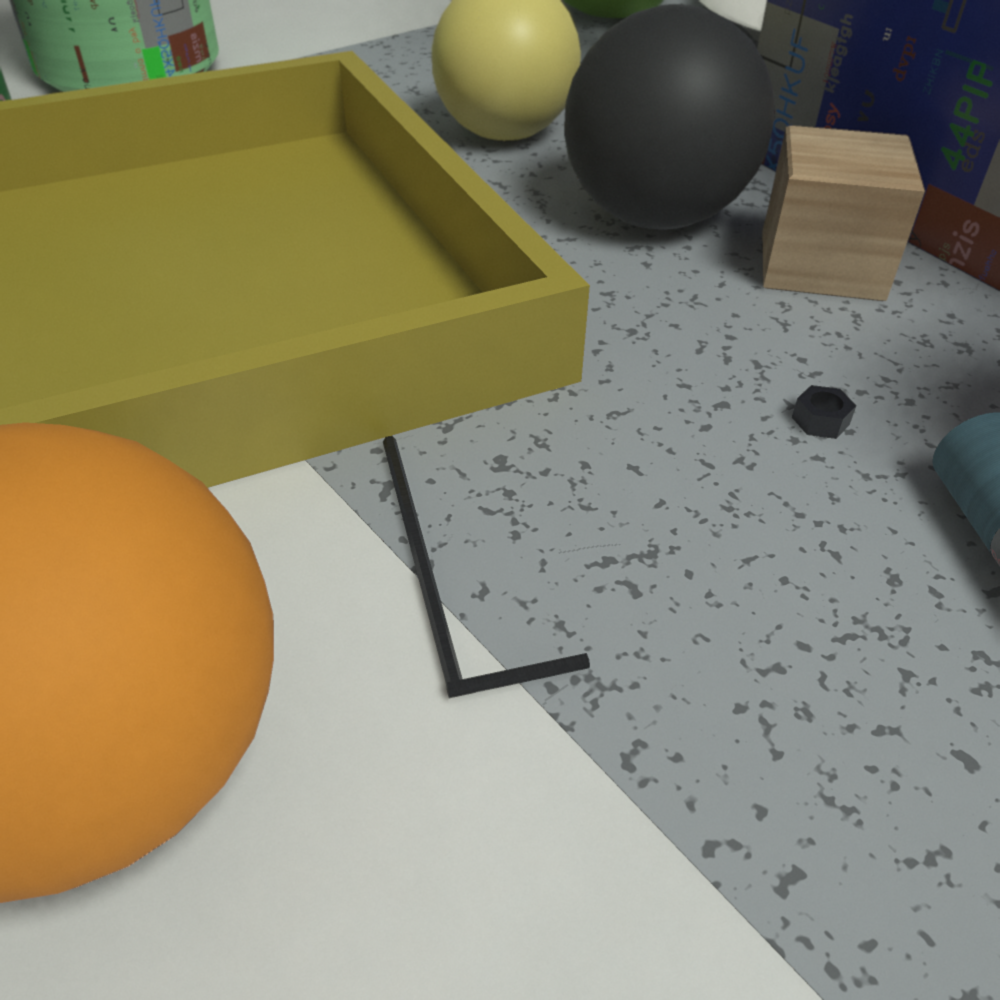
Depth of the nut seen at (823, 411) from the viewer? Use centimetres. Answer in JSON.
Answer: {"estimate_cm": 23.4}
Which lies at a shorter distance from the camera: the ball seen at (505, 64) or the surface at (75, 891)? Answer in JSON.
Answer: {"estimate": "surface at (75, 891)"}
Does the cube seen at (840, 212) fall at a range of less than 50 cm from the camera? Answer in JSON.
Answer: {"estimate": true}
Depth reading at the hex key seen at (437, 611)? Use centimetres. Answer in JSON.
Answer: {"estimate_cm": 19.1}
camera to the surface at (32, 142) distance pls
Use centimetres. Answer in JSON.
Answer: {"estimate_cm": 31.9}
